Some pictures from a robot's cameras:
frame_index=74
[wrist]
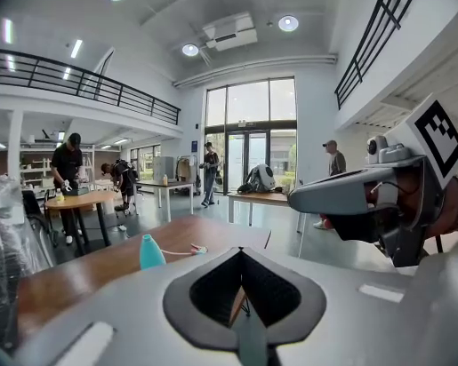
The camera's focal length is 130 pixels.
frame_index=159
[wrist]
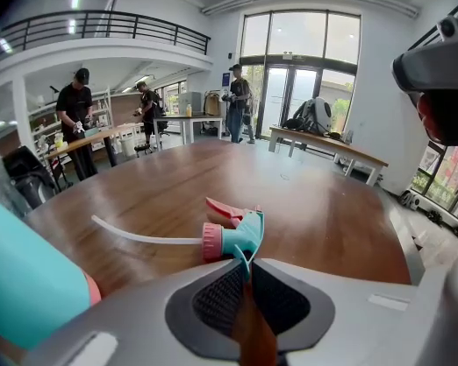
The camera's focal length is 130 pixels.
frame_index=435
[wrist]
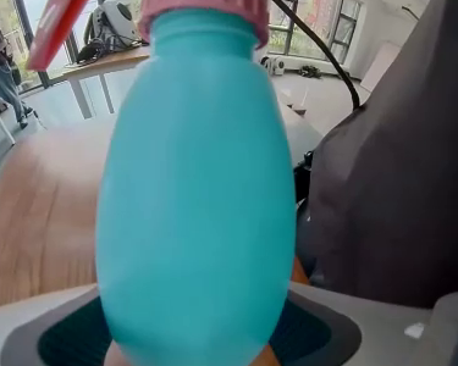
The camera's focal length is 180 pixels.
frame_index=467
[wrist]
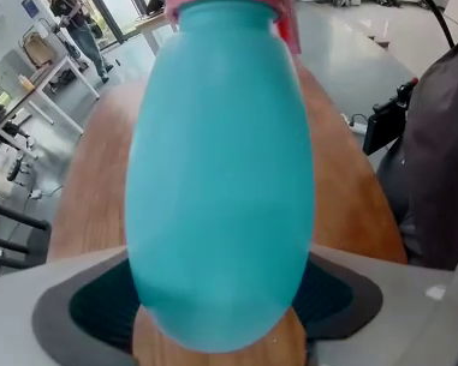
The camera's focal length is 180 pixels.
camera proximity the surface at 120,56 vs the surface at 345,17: surface at 345,17
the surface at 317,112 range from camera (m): 0.29
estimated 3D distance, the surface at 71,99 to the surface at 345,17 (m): 4.79
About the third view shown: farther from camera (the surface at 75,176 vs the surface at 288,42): surface at 288,42
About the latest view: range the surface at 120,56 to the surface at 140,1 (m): 1.21
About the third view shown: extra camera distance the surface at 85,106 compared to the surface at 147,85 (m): 0.88
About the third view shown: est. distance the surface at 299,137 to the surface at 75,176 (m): 2.19
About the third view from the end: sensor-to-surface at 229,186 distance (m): 0.23
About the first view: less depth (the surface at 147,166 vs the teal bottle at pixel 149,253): teal bottle at pixel 149,253
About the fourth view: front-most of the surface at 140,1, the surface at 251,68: surface at 251,68
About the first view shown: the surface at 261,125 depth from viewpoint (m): 4.23
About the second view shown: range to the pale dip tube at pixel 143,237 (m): 0.12
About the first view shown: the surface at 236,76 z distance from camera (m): 4.13
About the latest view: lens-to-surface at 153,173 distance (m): 0.05
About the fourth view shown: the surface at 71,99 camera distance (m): 2.29
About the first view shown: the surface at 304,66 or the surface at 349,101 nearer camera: surface at 349,101
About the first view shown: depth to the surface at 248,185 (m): 1.76
